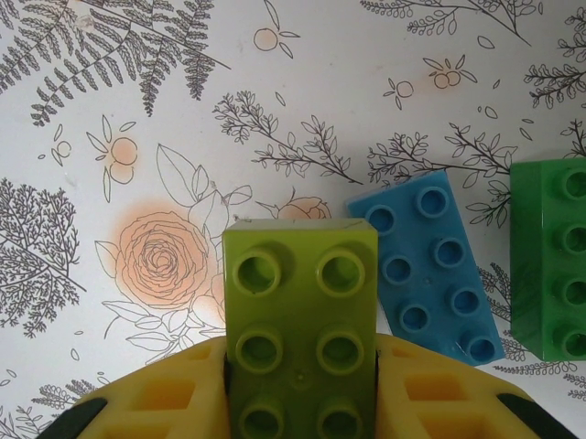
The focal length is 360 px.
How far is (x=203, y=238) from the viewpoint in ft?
0.446

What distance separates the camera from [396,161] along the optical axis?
127mm

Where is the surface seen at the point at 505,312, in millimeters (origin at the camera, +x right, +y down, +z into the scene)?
(77, 34, 130)

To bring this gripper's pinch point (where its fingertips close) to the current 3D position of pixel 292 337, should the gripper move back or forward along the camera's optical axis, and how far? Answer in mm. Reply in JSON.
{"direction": "back", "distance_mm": 20}

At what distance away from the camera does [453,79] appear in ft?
0.403

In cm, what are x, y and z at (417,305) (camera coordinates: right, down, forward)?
(3.7, 2.6, 10.8)

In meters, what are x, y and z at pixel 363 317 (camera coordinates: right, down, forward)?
(0.014, 0.020, 0.073)

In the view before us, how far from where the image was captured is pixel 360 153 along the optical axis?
5.04 inches

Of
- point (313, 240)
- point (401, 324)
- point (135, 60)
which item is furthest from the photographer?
point (135, 60)

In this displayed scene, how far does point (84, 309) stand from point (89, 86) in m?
0.087

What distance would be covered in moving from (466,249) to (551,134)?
0.056 meters

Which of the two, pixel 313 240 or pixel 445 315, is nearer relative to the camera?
pixel 313 240

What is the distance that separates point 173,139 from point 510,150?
0.397 feet

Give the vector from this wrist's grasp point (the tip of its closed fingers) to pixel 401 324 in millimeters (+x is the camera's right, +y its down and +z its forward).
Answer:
(31, -3, 16)

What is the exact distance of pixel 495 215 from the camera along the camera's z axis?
0.416 feet

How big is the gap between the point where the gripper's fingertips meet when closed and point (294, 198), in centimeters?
5.8

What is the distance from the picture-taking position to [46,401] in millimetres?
149

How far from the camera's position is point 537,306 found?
0.368 feet

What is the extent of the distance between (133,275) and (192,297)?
2.5 centimetres

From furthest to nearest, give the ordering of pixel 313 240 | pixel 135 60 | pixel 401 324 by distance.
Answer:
pixel 135 60 > pixel 401 324 > pixel 313 240

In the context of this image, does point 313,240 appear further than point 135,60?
No

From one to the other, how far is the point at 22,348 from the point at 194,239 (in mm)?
89

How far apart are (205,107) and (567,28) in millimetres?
127

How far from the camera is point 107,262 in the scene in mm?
140

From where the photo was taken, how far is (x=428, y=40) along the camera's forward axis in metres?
0.122

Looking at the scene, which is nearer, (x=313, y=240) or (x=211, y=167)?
(x=313, y=240)

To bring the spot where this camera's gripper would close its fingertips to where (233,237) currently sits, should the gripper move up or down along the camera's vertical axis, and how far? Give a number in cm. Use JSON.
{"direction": "up", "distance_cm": 3.2}
